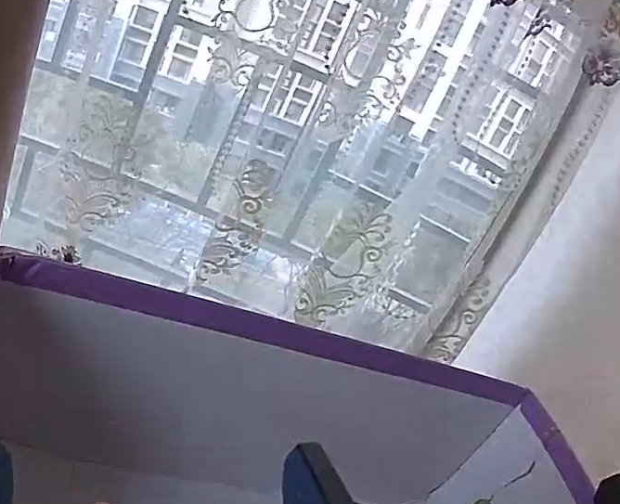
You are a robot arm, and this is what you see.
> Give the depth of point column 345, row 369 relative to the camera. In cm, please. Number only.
26.2
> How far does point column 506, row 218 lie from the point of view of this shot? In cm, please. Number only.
77.3
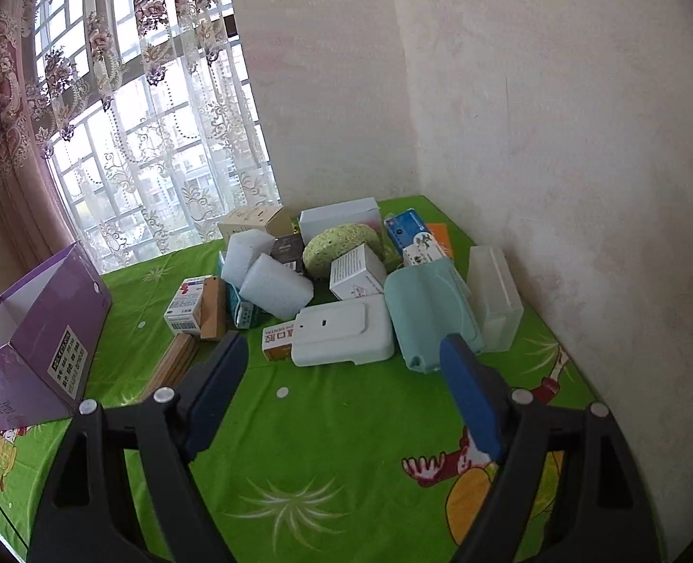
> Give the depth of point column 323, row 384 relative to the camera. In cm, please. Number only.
22.3
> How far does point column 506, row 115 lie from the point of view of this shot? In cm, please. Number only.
19.7
